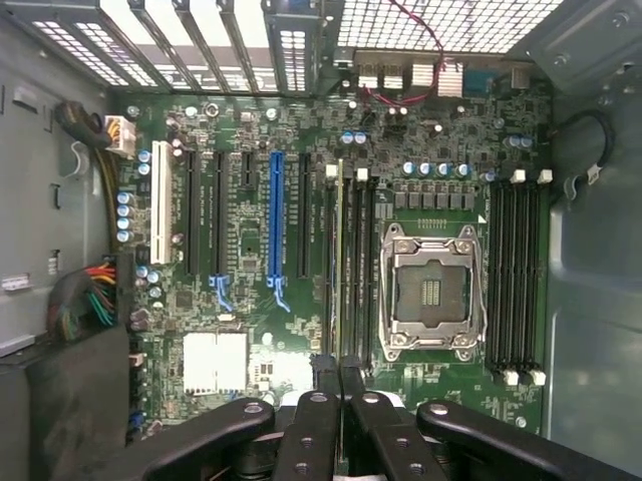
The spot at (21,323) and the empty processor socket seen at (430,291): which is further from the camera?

empty processor socket seen at (430,291)

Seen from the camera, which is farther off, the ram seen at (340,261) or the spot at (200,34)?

ram seen at (340,261)

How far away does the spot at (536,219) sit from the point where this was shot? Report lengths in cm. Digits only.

29.5

